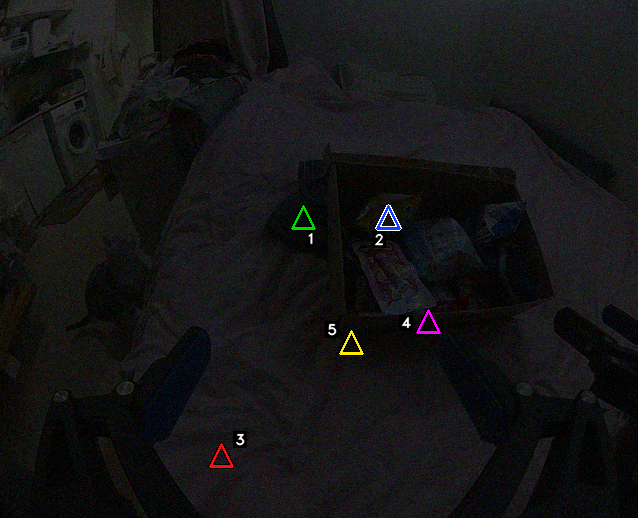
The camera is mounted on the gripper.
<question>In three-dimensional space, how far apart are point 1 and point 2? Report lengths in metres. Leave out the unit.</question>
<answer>0.148</answer>
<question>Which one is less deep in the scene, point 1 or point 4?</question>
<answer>point 4</answer>
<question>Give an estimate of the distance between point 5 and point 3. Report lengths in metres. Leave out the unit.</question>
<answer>0.186</answer>
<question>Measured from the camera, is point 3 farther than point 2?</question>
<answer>No.</answer>
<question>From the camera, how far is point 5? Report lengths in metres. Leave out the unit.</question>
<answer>0.293</answer>
